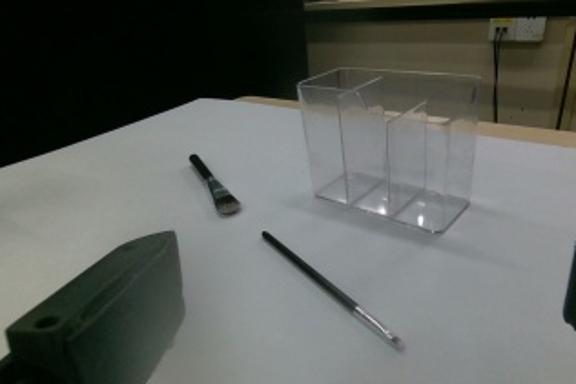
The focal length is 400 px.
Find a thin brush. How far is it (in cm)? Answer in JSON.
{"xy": [225, 202], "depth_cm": 34.6}
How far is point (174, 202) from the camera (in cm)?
37.7
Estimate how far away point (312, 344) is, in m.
0.215
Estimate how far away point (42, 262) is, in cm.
31.1
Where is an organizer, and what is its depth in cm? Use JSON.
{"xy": [389, 121], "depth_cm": 26.4}
